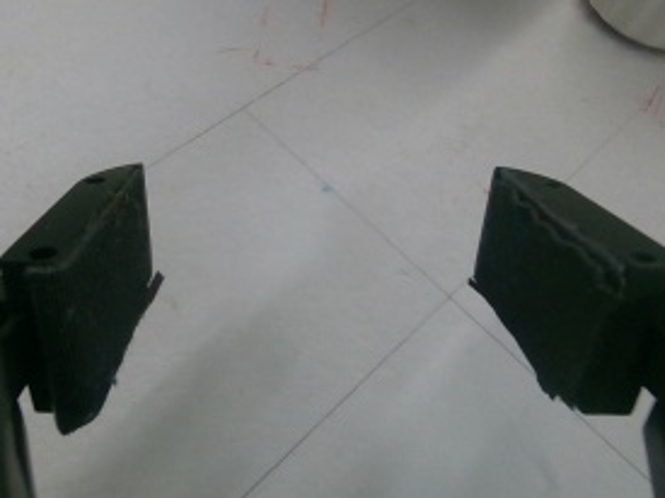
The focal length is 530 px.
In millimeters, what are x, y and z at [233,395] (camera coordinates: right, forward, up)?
(-26, 134, -38)

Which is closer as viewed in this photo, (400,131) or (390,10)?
(400,131)

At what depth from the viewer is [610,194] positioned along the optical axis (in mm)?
182

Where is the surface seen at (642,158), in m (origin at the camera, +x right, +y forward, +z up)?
(0.106, 0.192, 0.031)

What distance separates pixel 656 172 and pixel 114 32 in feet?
0.652

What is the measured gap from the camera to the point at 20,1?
0.190 meters

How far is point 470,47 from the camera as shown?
0.209 m

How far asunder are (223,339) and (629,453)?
0.361 ft

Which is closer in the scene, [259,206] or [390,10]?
[259,206]

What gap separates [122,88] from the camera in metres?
0.177

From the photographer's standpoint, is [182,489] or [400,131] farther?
[400,131]

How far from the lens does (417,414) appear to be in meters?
0.139

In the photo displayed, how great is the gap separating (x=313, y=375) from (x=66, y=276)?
8.1 centimetres

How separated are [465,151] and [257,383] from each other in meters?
0.106

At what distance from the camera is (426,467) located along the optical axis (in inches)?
5.23

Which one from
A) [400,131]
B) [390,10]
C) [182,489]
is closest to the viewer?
[182,489]

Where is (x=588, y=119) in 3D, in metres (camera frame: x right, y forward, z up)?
(0.091, 0.198, 0.047)

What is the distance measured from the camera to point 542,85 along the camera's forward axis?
204 mm

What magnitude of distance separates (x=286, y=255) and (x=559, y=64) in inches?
5.35

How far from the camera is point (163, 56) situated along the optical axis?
0.612 feet

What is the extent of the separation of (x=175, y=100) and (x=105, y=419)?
108 mm

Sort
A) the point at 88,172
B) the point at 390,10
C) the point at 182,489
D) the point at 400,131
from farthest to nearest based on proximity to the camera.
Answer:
the point at 390,10 → the point at 400,131 → the point at 88,172 → the point at 182,489

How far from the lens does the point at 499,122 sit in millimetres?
192
